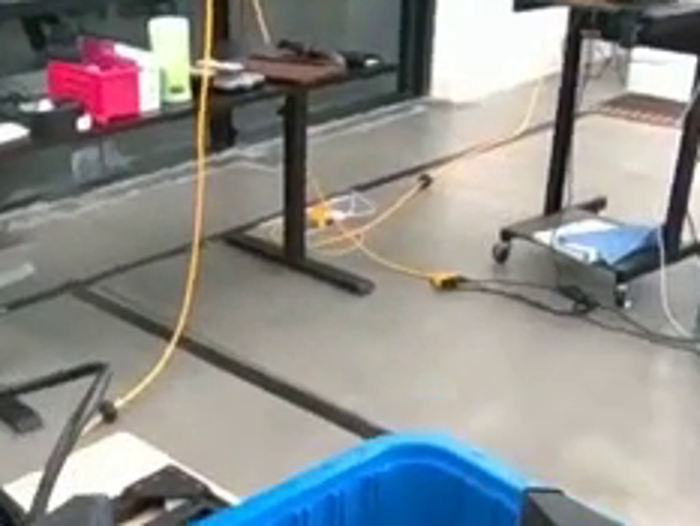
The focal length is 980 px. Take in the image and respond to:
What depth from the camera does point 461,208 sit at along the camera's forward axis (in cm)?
448.1

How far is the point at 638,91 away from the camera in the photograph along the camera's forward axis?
5661 millimetres

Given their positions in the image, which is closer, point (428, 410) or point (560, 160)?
point (428, 410)

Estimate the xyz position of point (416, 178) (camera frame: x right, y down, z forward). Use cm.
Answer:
(30.3, -39.7, 489.6)

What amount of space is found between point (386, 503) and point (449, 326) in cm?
274.9

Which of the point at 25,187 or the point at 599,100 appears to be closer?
the point at 25,187

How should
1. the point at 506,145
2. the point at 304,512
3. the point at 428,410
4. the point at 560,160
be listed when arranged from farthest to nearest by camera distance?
the point at 506,145 → the point at 560,160 → the point at 428,410 → the point at 304,512

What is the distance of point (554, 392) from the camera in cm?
296.9

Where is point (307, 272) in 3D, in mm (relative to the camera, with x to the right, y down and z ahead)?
(-170, 40, 3736)

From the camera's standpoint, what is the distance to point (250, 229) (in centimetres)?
413.2

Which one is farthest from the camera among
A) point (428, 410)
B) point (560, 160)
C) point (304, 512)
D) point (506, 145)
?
point (506, 145)

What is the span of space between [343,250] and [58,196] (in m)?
1.331

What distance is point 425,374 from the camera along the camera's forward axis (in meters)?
3.057

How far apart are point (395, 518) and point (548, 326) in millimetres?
2809

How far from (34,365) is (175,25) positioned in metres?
1.133

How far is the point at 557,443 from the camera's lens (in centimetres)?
270.1

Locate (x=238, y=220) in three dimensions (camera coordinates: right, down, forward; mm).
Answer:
(-489, -175, 4223)

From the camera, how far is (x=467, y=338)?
3306 millimetres

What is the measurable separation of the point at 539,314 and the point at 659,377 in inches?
20.86

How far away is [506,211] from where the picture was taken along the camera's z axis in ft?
14.608

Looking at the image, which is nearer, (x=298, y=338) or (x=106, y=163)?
(x=298, y=338)

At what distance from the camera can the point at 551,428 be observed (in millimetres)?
2784

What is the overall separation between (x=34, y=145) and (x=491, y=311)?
1710 mm
